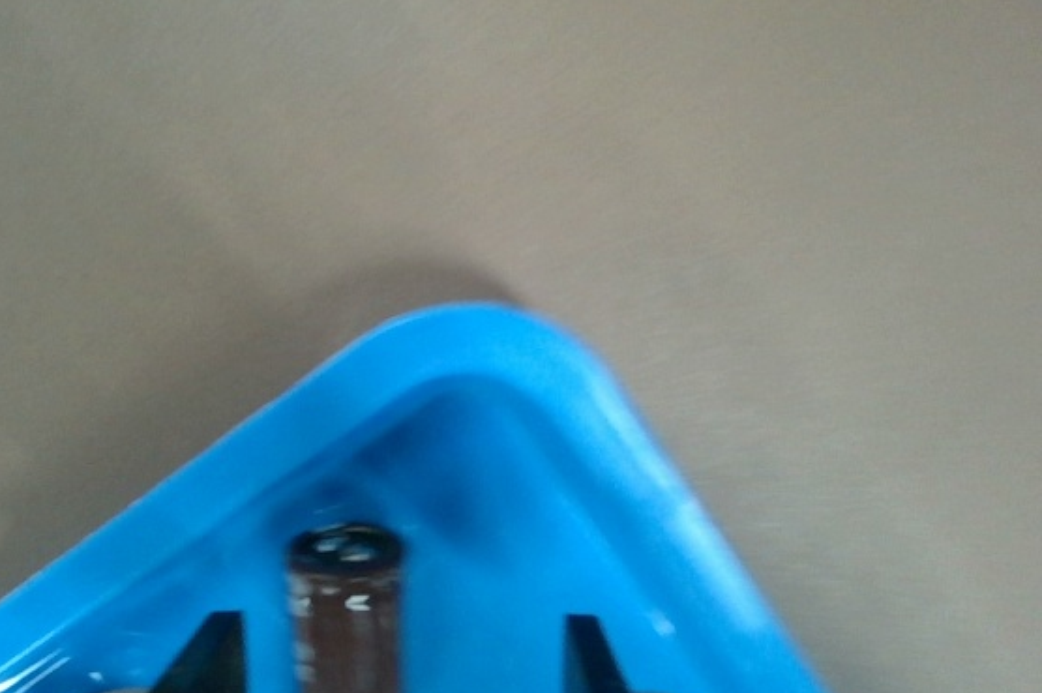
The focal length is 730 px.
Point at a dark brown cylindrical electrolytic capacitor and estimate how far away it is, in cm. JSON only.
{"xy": [343, 568], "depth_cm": 16.1}
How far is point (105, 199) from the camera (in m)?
0.169
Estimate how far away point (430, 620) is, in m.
0.192
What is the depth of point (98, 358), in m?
0.178
